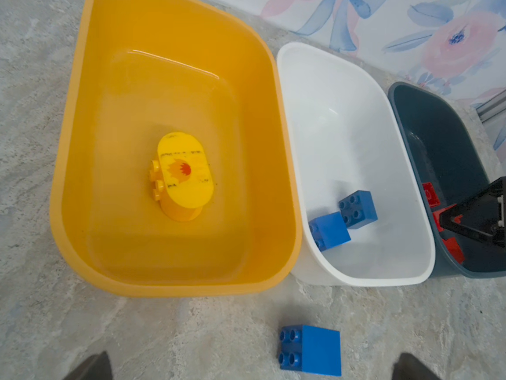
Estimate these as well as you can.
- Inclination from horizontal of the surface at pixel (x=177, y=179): 2 degrees
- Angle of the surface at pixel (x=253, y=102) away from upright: 6 degrees
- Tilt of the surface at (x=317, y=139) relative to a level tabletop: 1 degree
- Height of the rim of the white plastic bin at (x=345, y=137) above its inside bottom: 63 millimeters
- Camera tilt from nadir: 38 degrees
